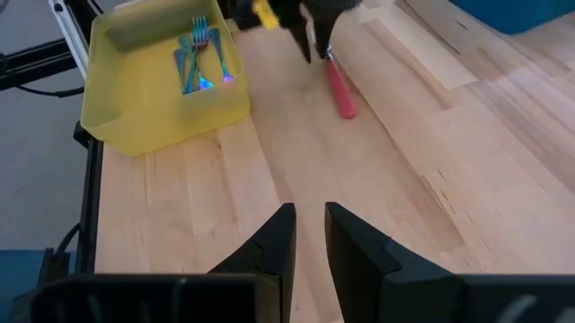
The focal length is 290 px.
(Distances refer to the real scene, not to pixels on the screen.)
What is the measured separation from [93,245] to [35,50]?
1.263 ft

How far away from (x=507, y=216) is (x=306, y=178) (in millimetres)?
184

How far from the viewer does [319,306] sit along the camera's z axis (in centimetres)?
23.9

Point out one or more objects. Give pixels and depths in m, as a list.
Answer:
- red-handled utensil (340, 90): 0.367 m

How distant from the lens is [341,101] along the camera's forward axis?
14.05 inches

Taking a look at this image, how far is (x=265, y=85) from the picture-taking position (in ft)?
1.312

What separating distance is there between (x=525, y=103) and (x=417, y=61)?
130mm

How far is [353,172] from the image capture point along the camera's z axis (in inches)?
11.98

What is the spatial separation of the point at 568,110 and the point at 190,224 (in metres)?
0.414

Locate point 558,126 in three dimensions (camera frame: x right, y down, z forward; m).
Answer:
(0.283, -0.038, 0.299)

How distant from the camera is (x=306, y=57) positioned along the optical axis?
38.3 cm

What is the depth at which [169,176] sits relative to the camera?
338 mm

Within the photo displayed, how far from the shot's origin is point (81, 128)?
15.54 inches

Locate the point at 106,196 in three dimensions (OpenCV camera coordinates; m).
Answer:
(-0.207, 0.039, 0.335)

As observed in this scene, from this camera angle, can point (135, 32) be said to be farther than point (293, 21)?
Yes

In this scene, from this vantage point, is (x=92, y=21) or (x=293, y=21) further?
(x=92, y=21)

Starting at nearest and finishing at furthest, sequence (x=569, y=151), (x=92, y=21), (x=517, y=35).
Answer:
(x=569, y=151)
(x=517, y=35)
(x=92, y=21)

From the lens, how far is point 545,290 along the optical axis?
36 mm
